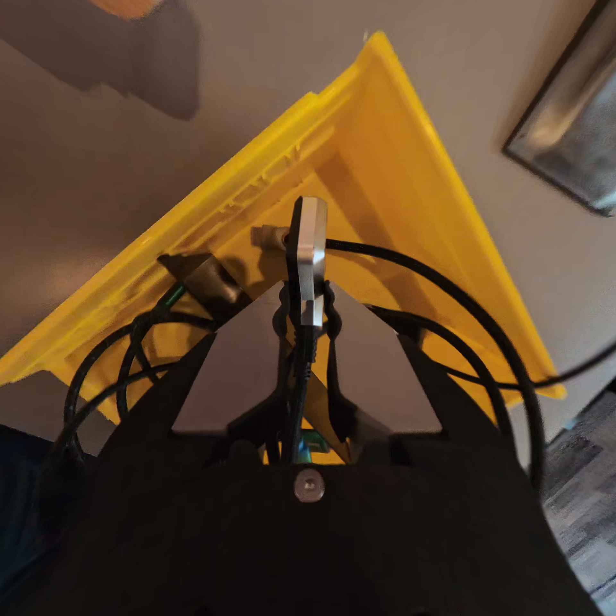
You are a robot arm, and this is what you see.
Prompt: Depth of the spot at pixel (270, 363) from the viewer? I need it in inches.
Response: roughly 3.2 inches

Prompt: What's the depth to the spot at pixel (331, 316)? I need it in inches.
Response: roughly 4.3 inches

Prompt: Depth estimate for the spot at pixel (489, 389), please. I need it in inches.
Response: roughly 6.0 inches

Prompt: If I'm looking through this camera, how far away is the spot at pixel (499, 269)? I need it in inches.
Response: roughly 5.2 inches

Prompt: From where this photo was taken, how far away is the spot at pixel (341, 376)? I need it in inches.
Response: roughly 3.1 inches

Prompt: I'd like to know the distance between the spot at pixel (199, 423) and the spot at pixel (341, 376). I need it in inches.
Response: roughly 1.6 inches

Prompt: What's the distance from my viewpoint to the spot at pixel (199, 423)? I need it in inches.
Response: roughly 2.5 inches

